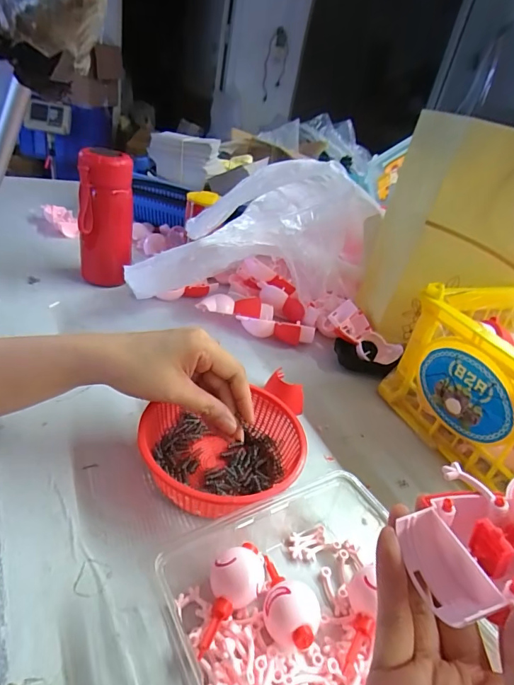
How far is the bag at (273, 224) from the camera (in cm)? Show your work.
Edges: (124, 269), (362, 274)
Physical span ≈ 30.9 cm
Span in pixels = √((362 - 124)² + (274 - 269)²) = 238 px
Focal length ≈ 410 px
Depth = focal length · physical span / span in pixels = 410 · 30.9 / 238 = 53.2 cm
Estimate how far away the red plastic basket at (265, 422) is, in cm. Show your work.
Edges: (138, 449), (307, 449)
Physical span ≈ 14.2 cm
Span in pixels = 307 - 138 = 169 px
Depth = focal length · physical span / span in pixels = 410 · 14.2 / 169 = 34.4 cm
